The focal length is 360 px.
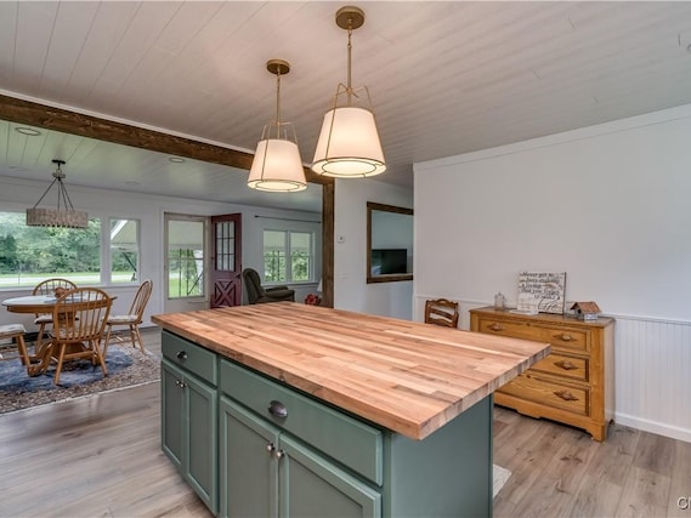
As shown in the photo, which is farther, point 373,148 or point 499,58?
point 499,58

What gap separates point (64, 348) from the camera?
3.72 m

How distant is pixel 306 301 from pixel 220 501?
465 cm

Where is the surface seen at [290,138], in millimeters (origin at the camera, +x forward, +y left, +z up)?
(3293, 499, 1089)

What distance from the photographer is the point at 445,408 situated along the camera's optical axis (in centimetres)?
89

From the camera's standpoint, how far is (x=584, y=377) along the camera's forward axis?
8.63 feet

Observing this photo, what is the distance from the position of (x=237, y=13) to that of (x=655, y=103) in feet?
9.13

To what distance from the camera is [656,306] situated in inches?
107

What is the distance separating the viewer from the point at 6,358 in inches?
167

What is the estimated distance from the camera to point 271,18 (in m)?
1.66

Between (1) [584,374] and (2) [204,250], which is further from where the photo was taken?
(2) [204,250]

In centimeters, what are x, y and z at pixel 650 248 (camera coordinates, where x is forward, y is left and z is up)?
(275, -225, 8)

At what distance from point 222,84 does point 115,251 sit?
4.88 m

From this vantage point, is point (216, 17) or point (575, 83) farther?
point (575, 83)

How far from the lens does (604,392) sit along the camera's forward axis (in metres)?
2.57

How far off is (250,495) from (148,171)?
439cm

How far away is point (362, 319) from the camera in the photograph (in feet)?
6.75

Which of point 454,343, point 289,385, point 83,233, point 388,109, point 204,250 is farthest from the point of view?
point 204,250

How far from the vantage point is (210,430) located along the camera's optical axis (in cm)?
163

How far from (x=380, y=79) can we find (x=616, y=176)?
81.0 inches

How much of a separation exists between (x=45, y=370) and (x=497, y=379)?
4594mm

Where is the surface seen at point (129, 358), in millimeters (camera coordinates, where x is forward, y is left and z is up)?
(4321, 2603, -1199)

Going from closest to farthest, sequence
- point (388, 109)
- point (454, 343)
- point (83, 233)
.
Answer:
point (454, 343) → point (388, 109) → point (83, 233)
